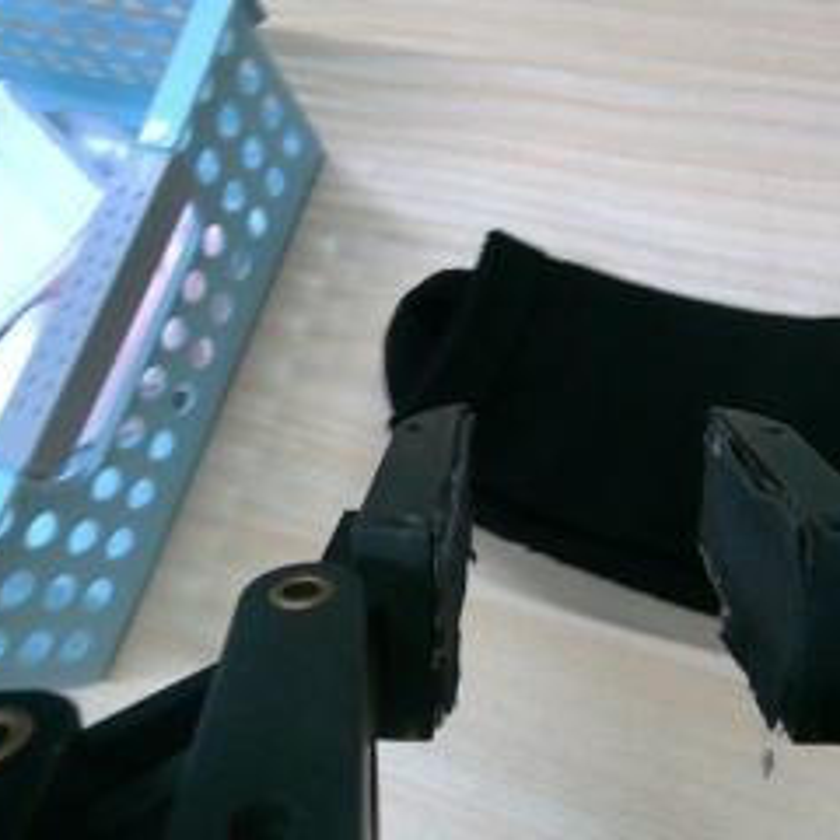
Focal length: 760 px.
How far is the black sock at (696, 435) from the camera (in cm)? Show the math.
Real span ~ 8.7 cm
Edges: (673, 598), (715, 307)
Apparent span = sqrt((715 - 673)**2 + (598 - 307)**2) = 294 px
Depth = focal length * real span / apparent span = 760 * 8.7 / 294 = 22.5 cm
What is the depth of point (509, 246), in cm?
24.2
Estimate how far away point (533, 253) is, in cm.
24.2
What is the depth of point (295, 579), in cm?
7.1
